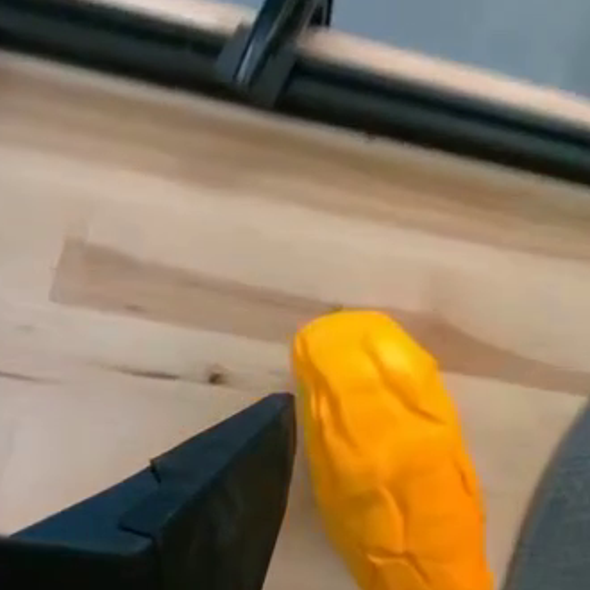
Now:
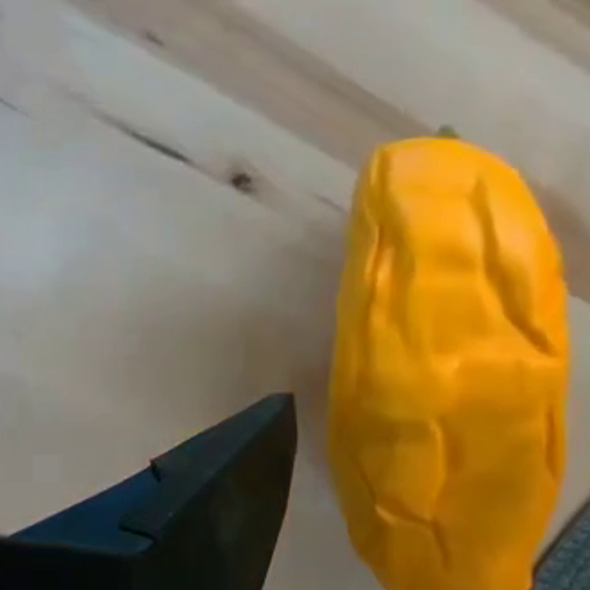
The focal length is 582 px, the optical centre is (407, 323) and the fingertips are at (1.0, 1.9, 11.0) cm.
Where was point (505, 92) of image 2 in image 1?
[370, 262]
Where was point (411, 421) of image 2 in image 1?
[369, 491]
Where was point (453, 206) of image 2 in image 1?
[352, 354]
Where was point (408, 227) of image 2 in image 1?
[329, 376]
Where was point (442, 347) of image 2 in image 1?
[373, 441]
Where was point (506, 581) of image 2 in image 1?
[469, 579]
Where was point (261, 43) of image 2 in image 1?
[205, 288]
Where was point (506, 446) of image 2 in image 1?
[434, 488]
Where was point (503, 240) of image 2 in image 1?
[389, 364]
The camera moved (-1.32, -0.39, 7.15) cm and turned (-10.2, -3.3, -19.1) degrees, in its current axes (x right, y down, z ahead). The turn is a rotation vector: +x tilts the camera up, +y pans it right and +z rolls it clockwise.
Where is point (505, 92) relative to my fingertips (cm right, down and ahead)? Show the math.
Match in image 1: (370, 262)
Lens distortion: small
Without the rotation = (370, 262) rotated by (10.2, 3.3, 19.1) degrees = (443, 153)
Parallax in x = 443 − 505 = -62 px
Pixels from centre = 443 − 407 = 36 px
Depth = (focal length × move right − pixels from centre × move ahead) / parallax = (582 × (-1.32) − 36 × 7.15) / (-62) = (-768.24 − 257.4) / (-62) = -1025.64 / (-62) = 16.5 cm
Right of the camera = (x − centre x) × depth / focal length = (505 − 407) × 16.5 / 582 = 2.8 cm
Down from the camera = (y − centre y) × depth / focal length = (92 − 323) × 16.5 / 582 = -6.5 cm
Offset = (right, down, depth) − fingertips = (2.8, -6.5, 16.5) − (1.0, 1.9, 11.0) = (1.8, -8.4, 5.5) cm
Between the fingers? no
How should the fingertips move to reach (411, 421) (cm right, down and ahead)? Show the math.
Match in image 1: (369, 491)
Lens distortion: small
Without the rotation = (369, 491) rotated by (10.2, 3.3, 19.1) degrees = (369, 369)
Parallax in y = 369 − 421 = -52 px
Pixels from centre = 369 − 323 = 46 px
Depth = (focal length × move down − pixels from centre × move ahead) / parallax = (582 × (-0.39) − 46 × 7.15) / (-52) = (-226.98 − 328.9) / (-52) = -555.88 / (-52) = 10.7 cm
Right of the camera = (x − centre x) × depth / focal length = (411 − 407) × 10.7 / 582 = 0.1 cm
Down from the camera = (y − centre y) × depth / focal length = (421 − 323) × 10.7 / 582 = 1.8 cm
Offset = (right, down, depth) − fingertips = (0.1, 1.8, 10.7) − (1.0, 1.9, 11.0) = (-0.9, -0.1, -0.3) cm
Between the fingers? yes
